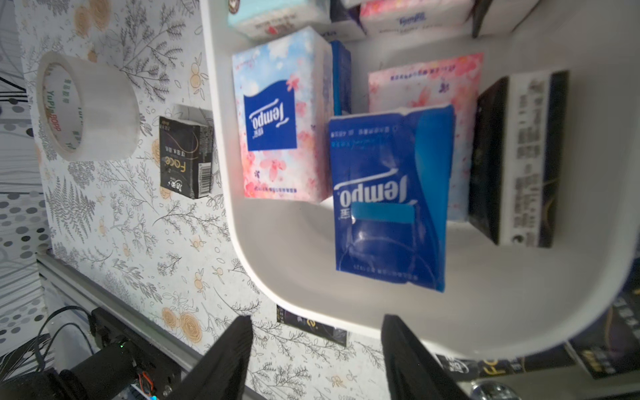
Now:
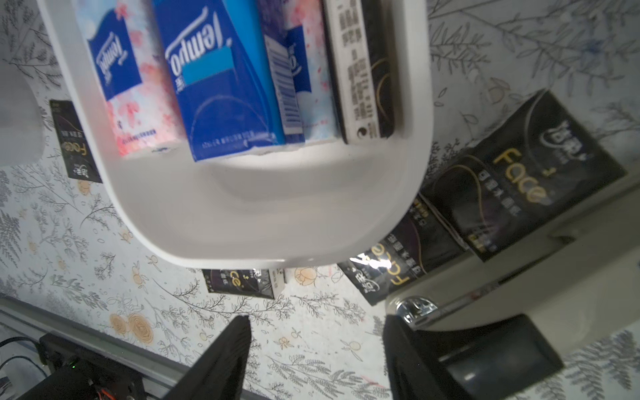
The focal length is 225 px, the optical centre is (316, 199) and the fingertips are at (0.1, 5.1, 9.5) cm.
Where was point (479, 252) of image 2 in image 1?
[593, 369]
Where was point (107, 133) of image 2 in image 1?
[238, 175]
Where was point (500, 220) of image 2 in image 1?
[626, 346]
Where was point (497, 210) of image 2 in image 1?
[626, 338]
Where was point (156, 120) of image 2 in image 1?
[300, 182]
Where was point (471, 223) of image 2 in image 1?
[589, 339]
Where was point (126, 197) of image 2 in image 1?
[244, 233]
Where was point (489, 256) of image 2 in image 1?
[602, 376]
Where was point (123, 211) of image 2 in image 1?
[238, 244]
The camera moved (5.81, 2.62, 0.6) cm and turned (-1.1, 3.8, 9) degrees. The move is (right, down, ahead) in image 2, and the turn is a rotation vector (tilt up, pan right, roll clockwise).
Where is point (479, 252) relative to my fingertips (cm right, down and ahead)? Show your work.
Same point in image 1: (593, 369)
Lens distortion: small
Without the rotation = (593, 369) rotated by (1.1, -3.8, -9) degrees = (576, 310)
Disparity in x = 576 - 479 = 97 px
Pixels from centre = 576 - 316 = 260 px
Depth = (focal length * move right - pixels from centre * move ahead) / disparity = (225 * 5.81 - 260 * 0.6) / 97 = (1307.25 - 156) / 97 = 1151.25 / 97 = 11.9 cm
Right of the camera ≈ 8.6 cm
Down from the camera ≈ 2.6 cm
Offset = (right, down, depth) - fingertips = (8.6, 2.6, 11.9) - (0.1, 5.1, 9.5) = (8.5, -2.5, 2.4) cm
Would the fingertips close on that exact spot? no
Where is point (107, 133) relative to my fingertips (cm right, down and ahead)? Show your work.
Same point in image 1: (238, 175)
Lens distortion: small
Without the rotation = (238, 175) rotated by (1.1, -3.8, -9) degrees = (218, 184)
Disparity in x = 218 - 107 = 111 px
Pixels from centre = 218 - 316 = -98 px
Depth = (focal length * move right - pixels from centre * move ahead) / disparity = (225 * 5.81 - (-98) * 0.6) / 111 = (1307.25 - (-58.8)) / 111 = 1366.05 / 111 = 12.3 cm
Right of the camera ≈ -11.5 cm
Down from the camera ≈ -3.4 cm
Offset = (right, down, depth) - fingertips = (-11.5, -3.4, 12.3) - (0.1, 5.1, 9.5) = (-11.6, -8.5, 2.8) cm
Would the fingertips close on that exact spot? no
